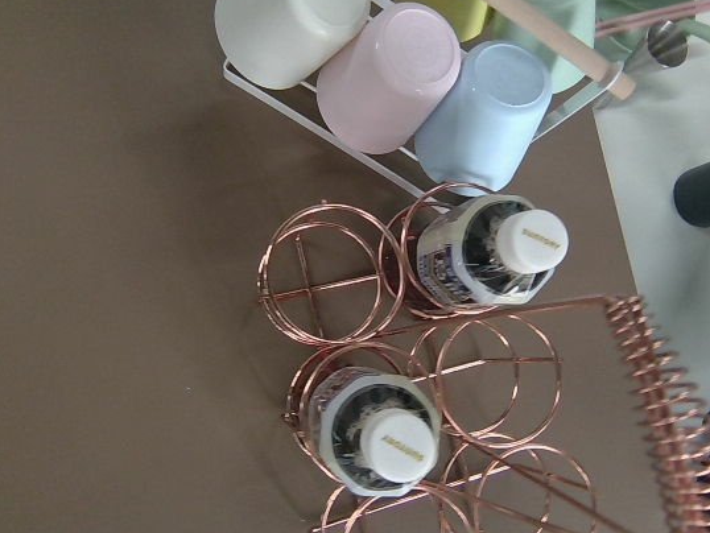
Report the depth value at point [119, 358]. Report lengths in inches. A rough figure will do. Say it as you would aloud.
Eighteen inches.
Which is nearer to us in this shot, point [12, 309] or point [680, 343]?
Point [12, 309].
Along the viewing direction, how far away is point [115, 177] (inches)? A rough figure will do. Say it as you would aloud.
Eighteen inches.
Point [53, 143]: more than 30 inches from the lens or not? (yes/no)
No.
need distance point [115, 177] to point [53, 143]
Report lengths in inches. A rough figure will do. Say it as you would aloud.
Two inches.
